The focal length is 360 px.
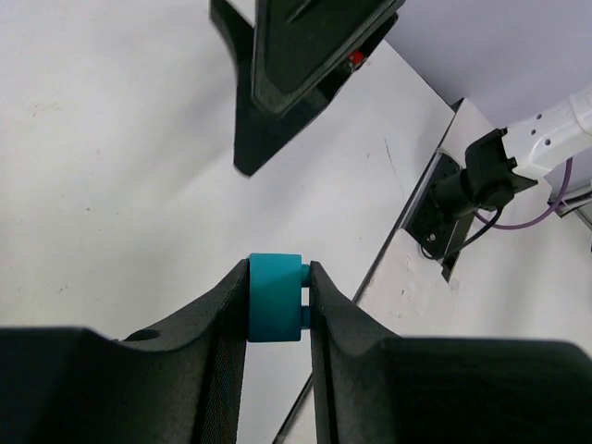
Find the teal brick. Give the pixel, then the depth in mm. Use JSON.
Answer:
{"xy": [275, 298], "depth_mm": 129}

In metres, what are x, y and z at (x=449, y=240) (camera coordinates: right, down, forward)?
(0.235, 0.025, 0.549)

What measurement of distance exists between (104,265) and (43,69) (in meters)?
0.218

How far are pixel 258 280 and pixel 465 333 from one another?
489 mm

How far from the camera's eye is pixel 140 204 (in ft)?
1.206

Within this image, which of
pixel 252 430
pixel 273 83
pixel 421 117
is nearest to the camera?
pixel 273 83

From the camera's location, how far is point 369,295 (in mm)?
450

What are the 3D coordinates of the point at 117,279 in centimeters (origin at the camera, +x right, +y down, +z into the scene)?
(-16.5, 5.1, 33.4)

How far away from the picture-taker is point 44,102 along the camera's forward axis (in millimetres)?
359

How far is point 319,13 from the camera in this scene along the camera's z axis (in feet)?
0.436

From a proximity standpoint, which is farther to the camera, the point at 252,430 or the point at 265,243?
the point at 265,243

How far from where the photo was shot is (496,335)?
1.794ft

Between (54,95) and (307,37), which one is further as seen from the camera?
(54,95)

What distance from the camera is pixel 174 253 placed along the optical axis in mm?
366

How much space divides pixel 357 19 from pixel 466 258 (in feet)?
1.722

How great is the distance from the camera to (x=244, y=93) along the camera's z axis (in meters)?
0.221

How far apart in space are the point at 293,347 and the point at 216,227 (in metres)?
0.154

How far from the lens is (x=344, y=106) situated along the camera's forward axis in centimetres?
56.3
